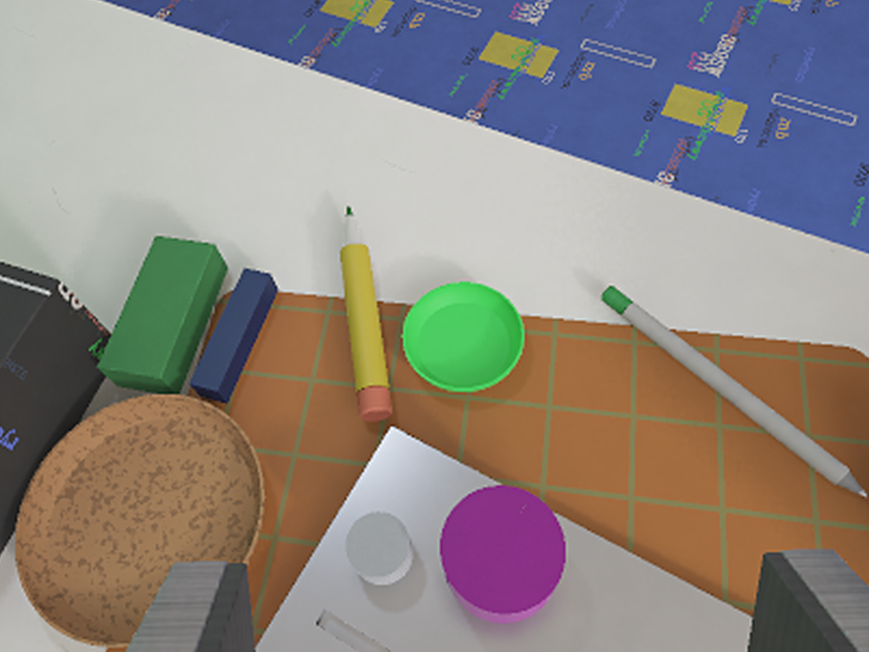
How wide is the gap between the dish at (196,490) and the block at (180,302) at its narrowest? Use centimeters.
0.5 centimeters
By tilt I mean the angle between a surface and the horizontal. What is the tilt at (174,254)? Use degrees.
0 degrees
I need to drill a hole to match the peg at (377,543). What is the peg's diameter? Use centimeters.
2.4 centimeters
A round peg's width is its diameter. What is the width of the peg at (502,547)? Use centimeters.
4.5 centimeters
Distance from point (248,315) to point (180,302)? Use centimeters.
3.1 centimeters
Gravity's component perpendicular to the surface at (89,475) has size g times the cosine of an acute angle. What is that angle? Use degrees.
0 degrees
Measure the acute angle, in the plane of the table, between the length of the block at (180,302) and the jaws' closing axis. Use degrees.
77 degrees
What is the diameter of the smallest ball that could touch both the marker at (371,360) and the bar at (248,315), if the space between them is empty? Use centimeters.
3.3 centimeters
